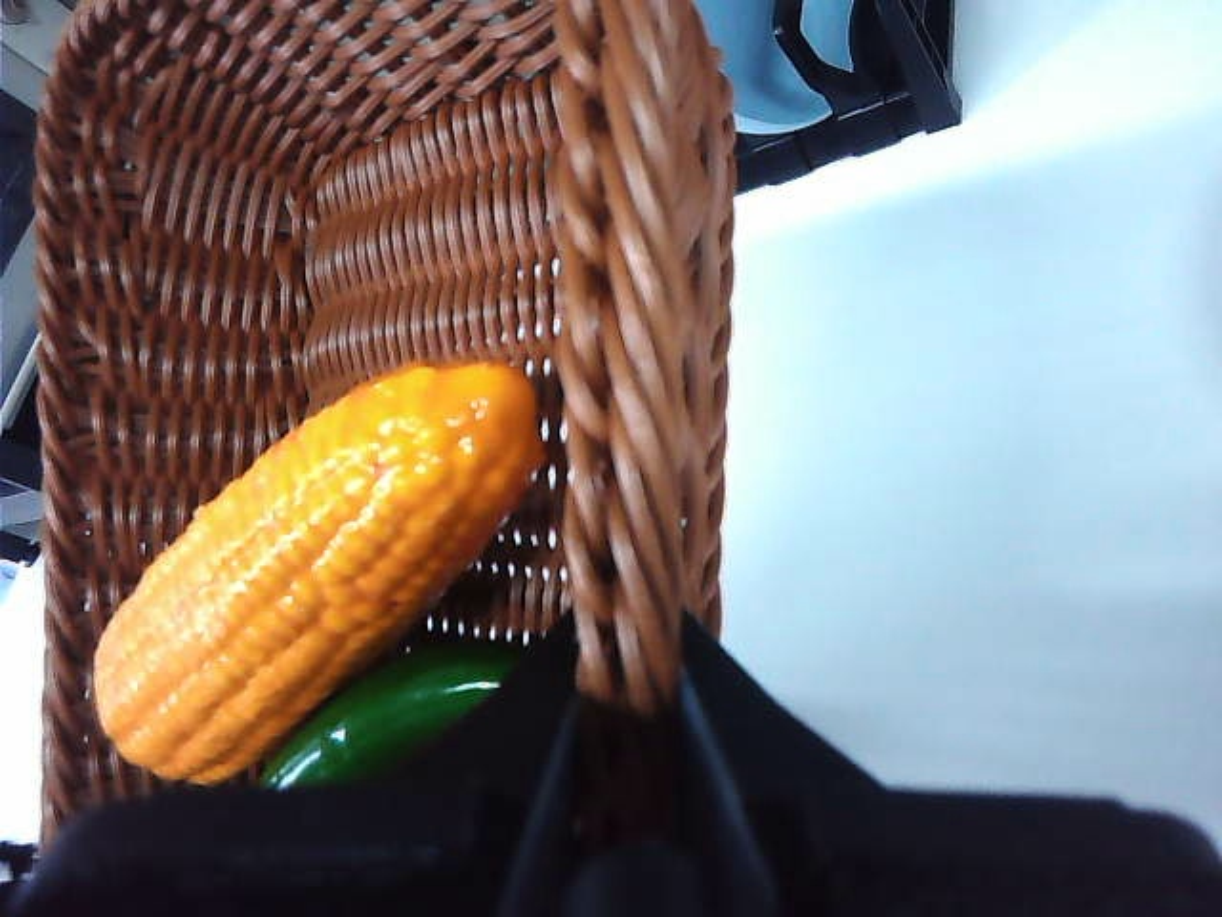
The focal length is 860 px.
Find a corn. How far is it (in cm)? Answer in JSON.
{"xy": [316, 562], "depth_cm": 15.3}
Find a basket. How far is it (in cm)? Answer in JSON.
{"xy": [231, 251], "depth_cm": 23.9}
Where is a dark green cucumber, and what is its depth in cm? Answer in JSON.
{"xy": [384, 713], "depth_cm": 16.0}
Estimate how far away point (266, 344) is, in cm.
24.1
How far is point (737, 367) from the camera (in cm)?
42.7
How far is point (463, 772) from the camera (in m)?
0.082
